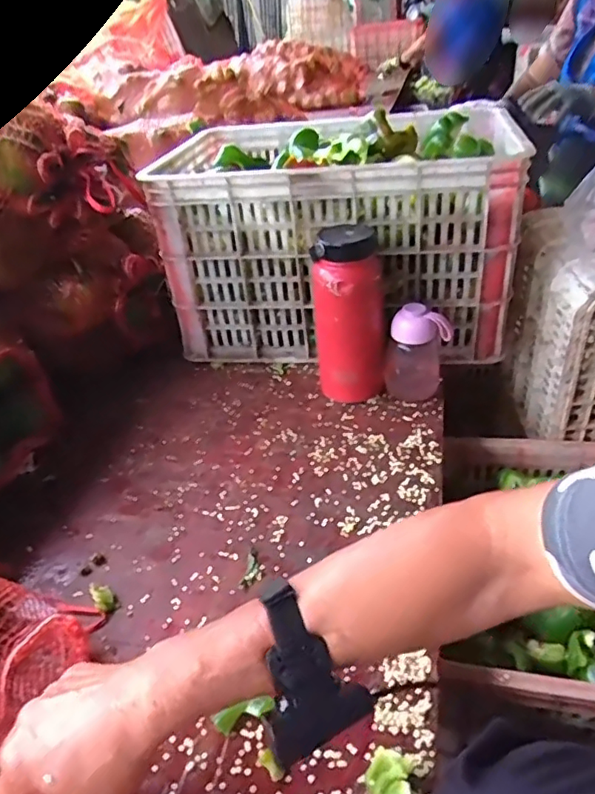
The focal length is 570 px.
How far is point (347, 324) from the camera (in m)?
0.707
